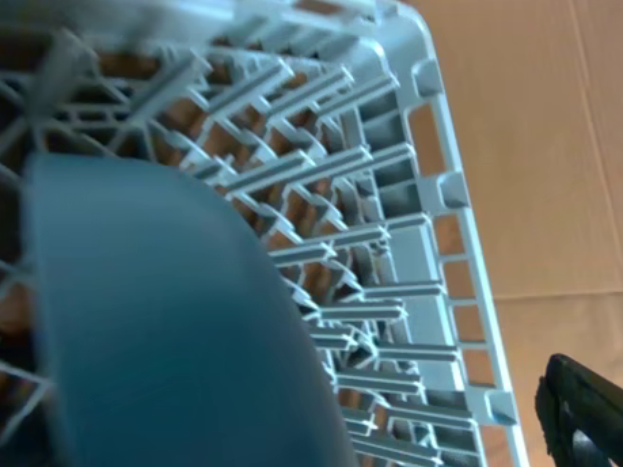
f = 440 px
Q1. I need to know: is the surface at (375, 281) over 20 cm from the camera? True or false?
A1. true

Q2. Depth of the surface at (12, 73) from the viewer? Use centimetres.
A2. Somewhere near 23 cm.

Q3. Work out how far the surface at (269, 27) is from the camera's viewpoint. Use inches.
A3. Roughly 12 in.

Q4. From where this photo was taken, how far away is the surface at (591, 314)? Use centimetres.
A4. Depth: 43 cm.

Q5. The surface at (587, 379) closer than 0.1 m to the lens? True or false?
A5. true

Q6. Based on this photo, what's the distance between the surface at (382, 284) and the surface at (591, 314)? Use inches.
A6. That's roughly 9 in.

